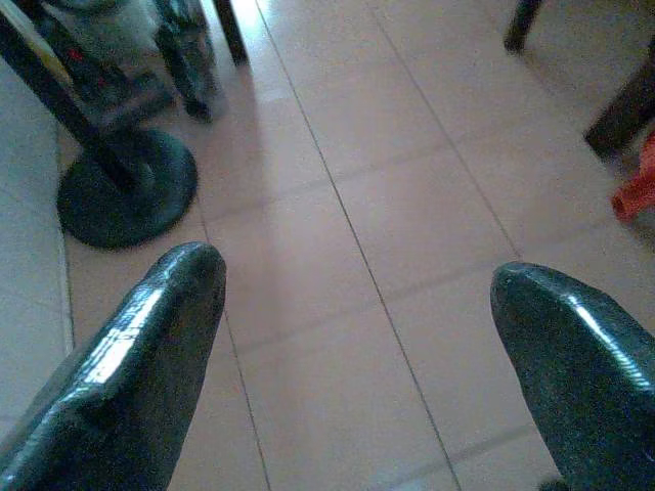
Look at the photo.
Is the surface at (549, 297) out past 20 cm from the camera? No.
Quick one: the surface at (413, 280) or the surface at (199, 329), which is farther out from the camera? The surface at (413, 280).
Length of the straight line joining the surface at (413, 280) and the surface at (108, 323)? Answer in centimeters. 76.3 cm.
